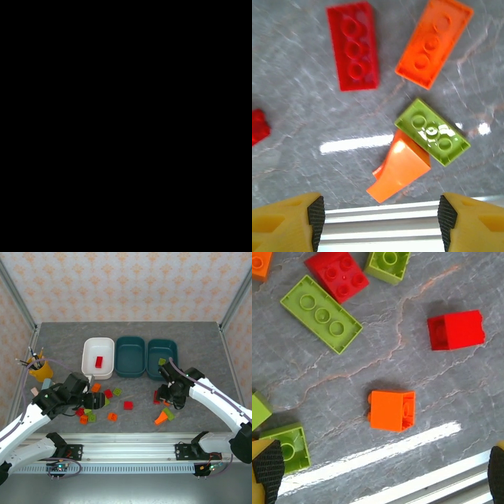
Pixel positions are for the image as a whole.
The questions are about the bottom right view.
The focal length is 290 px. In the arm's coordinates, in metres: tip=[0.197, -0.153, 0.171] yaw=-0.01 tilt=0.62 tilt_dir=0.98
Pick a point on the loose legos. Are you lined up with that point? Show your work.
Loose legos: at (455, 331)
Where the gripper would land, going straight down: (317, 398)
Gap right in the image ≈ 0.115 m
Gap up in the image ≈ 0.056 m
Image right, in the arm's axes = (cos(yaw), sin(yaw)) = (cos(-0.01), sin(-0.01)) = (1.000, -0.010)
Image up, in the arm's axes = (-sin(yaw), cos(yaw)) = (0.010, 1.000)
Move = gap right × image right + gap up × image up = 0.115 × (1.000, -0.010) + 0.056 × (0.010, 1.000) = (0.116, 0.055) m
Goal = tip + move = (0.197, -0.153) + (0.116, 0.055) = (0.313, -0.098) m
Length of the move = √(0.116² + 0.055²) = 0.128 m
Lined up (within 0.02 m)? 0.128 ≥ 0.02, so no
